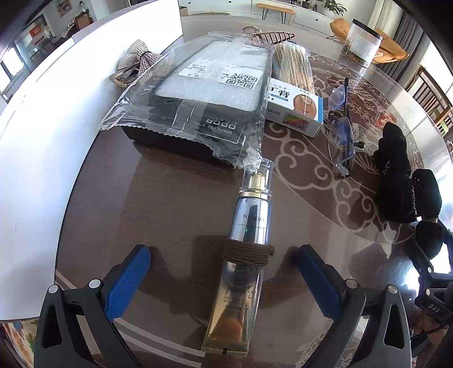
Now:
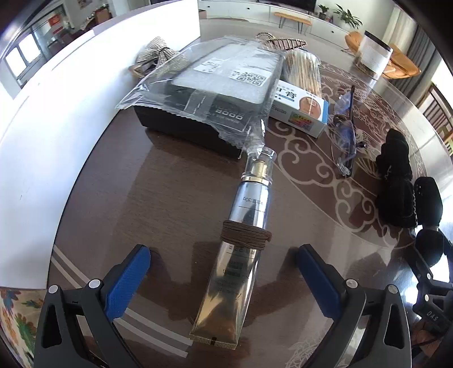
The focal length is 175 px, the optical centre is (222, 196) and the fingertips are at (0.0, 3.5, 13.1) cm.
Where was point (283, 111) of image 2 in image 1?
[277, 112]
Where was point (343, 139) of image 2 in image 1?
[340, 136]
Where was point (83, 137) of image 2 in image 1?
[70, 156]
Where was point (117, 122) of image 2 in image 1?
[103, 136]
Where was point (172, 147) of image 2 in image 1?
[163, 160]
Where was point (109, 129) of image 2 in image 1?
[95, 144]
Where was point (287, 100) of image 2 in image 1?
[281, 100]
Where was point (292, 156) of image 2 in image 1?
[289, 159]
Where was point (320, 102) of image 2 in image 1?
[315, 99]
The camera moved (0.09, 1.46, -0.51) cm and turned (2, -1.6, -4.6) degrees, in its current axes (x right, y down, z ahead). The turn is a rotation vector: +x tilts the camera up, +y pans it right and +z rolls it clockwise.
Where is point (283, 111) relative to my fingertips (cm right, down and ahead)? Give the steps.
In image 1: (277, 112)
Lens distortion: too large to triangulate
Depth ≈ 14.9 cm
Right of the camera ≈ 6.0 cm
Down from the camera ≈ -8.3 cm
Offset = (right, down, depth) - fingertips = (6.0, -8.3, 14.9) - (0.0, 3.5, 13.1) = (6.0, -11.8, 1.8) cm
Would the fingertips close on that exact spot? no
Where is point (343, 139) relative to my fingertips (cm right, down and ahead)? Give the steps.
In image 1: (340, 136)
Lens distortion: too large to triangulate
Depth ≈ 15.1 cm
Right of the camera ≈ 13.5 cm
Down from the camera ≈ -6.3 cm
Offset = (right, down, depth) - fingertips = (13.5, -6.3, 15.1) - (0.0, 3.5, 13.1) = (13.5, -9.8, 2.0) cm
Would the fingertips close on that exact spot? no
